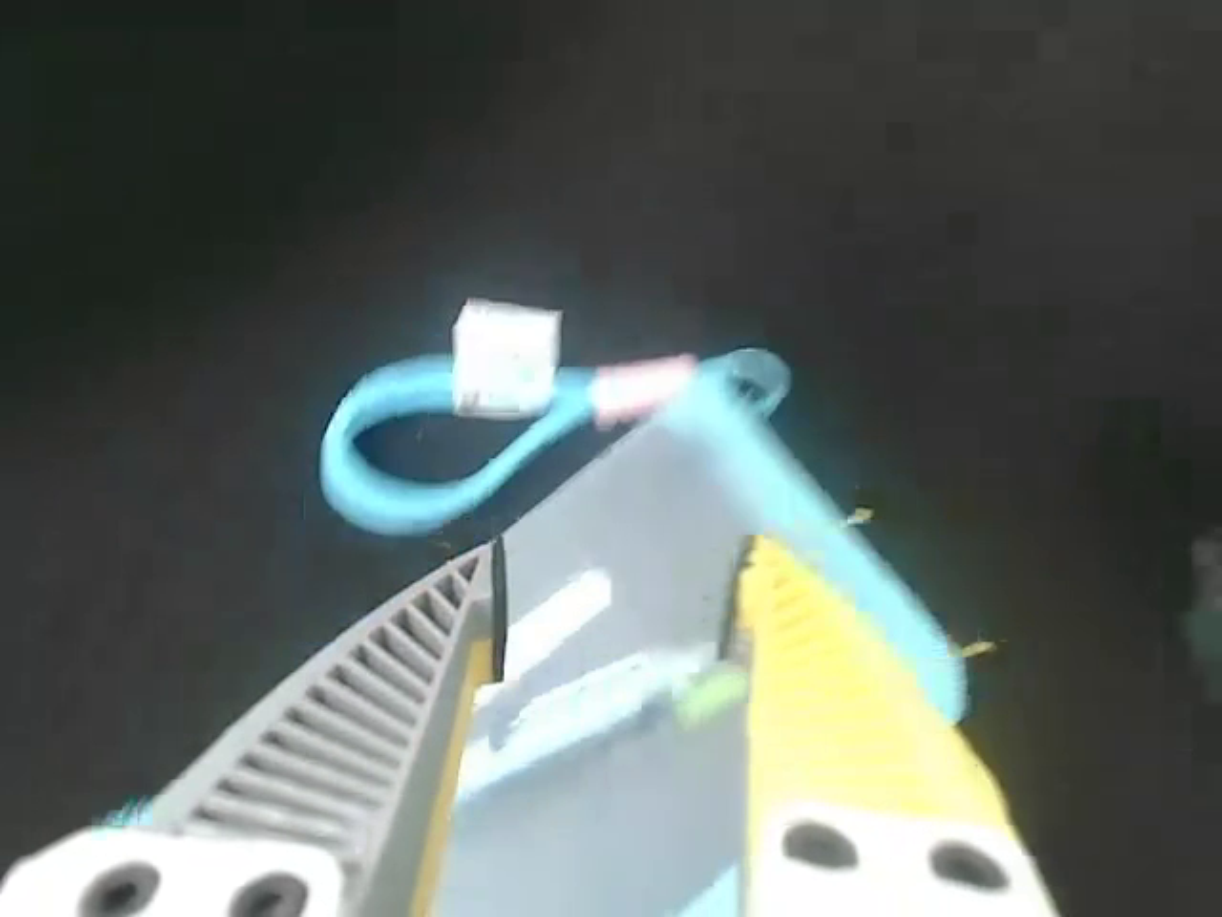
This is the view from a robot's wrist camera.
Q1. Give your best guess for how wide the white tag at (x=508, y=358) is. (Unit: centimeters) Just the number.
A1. 3.6

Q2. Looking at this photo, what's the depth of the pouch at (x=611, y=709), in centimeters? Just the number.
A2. 26.1

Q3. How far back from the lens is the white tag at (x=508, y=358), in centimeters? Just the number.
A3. 29.6

